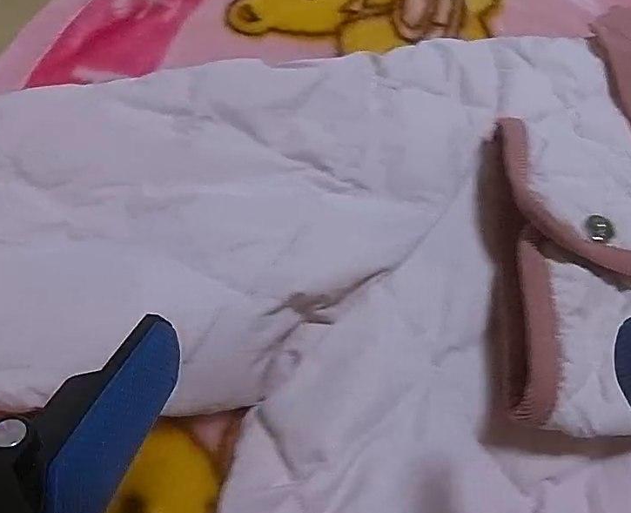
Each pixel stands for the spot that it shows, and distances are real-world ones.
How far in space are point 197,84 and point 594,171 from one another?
0.197m

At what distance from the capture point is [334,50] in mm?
327

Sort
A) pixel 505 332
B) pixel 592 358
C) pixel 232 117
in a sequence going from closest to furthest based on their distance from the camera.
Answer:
pixel 592 358, pixel 505 332, pixel 232 117

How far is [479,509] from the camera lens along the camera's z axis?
17.1 centimetres

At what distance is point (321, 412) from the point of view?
184mm

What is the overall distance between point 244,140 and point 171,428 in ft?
0.428

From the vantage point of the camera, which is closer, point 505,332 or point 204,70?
point 505,332

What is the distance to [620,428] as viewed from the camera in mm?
166

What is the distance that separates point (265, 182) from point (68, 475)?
0.170 meters

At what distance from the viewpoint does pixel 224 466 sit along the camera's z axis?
0.198m

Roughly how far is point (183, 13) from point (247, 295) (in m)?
0.236

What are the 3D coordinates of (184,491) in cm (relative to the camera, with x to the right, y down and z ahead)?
(-5.4, 9.4, 19.5)

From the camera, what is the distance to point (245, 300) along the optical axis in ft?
0.636

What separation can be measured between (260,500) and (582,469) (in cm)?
12.1

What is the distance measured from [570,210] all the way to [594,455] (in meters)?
0.103

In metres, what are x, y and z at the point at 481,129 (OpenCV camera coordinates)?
(0.085, -0.064, 0.259)

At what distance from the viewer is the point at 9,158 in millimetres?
232

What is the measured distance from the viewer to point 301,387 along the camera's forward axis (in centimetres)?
19.0

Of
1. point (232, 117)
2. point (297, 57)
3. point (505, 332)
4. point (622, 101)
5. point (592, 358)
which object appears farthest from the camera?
point (297, 57)

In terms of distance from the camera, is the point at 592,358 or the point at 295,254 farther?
the point at 295,254

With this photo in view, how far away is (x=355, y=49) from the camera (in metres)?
0.329

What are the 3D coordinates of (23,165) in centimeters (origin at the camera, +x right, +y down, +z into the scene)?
(-14.2, -3.8, 22.9)

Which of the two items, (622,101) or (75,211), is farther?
(622,101)
